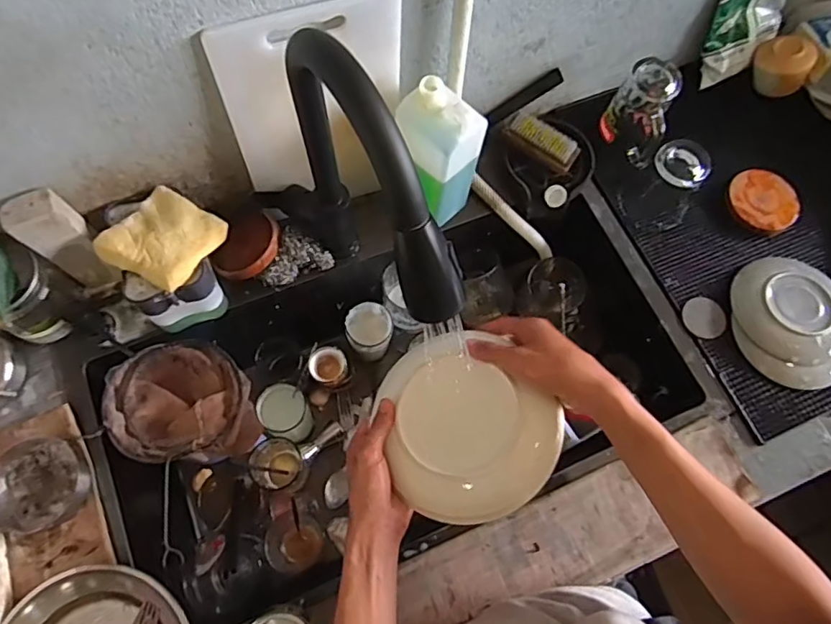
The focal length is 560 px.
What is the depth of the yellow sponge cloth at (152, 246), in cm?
62.4
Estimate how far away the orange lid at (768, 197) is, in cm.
81.6
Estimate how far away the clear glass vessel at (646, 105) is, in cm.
78.5
